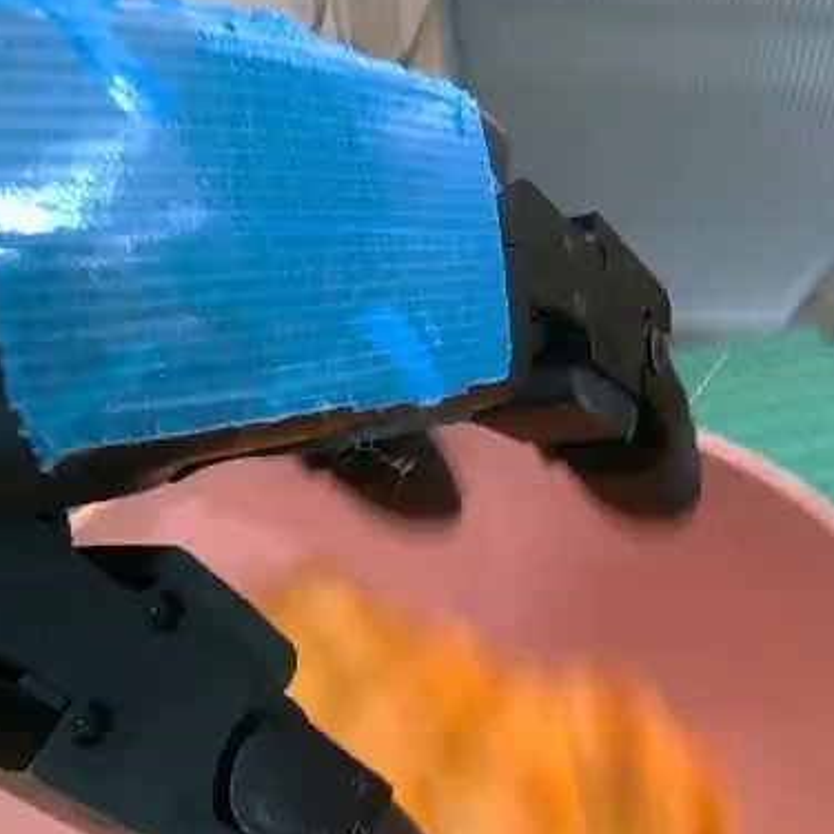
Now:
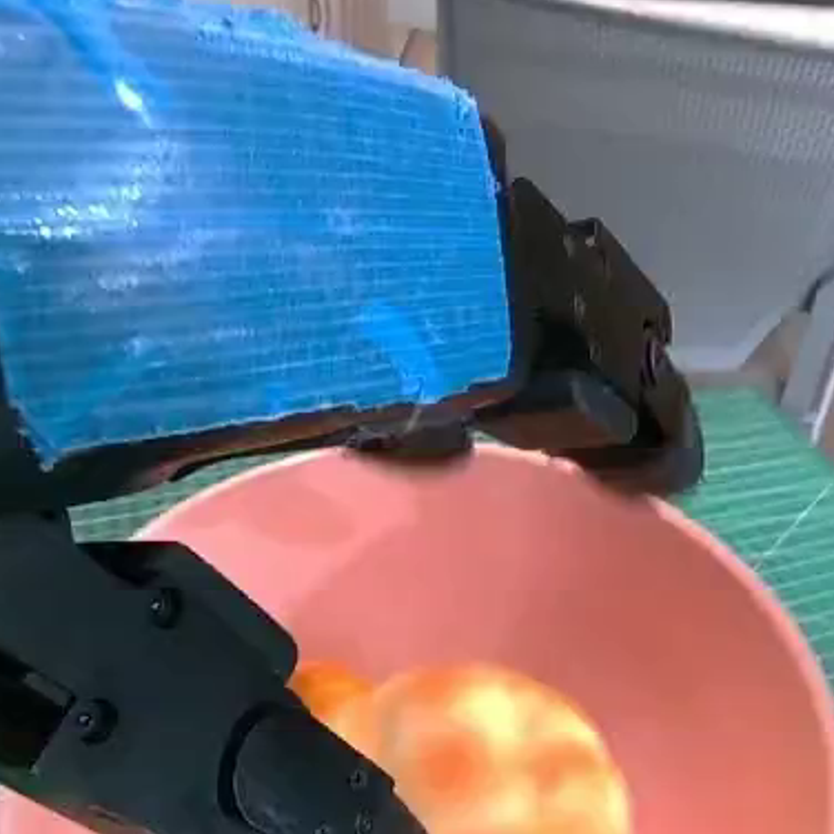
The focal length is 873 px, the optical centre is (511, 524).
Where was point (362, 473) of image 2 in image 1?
hidden
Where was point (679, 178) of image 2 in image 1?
[708, 122]
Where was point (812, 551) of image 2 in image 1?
out of view
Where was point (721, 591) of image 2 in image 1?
[803, 553]
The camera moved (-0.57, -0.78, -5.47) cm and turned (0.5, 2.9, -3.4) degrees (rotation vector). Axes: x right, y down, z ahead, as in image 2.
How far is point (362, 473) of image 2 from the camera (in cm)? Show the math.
Match in image 1: hidden, so can't triangulate
Depth by eye ≈ 27.8 cm
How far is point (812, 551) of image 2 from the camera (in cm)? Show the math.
Match in image 1: out of view, so can't triangulate
Depth by eye ≈ 41.0 cm
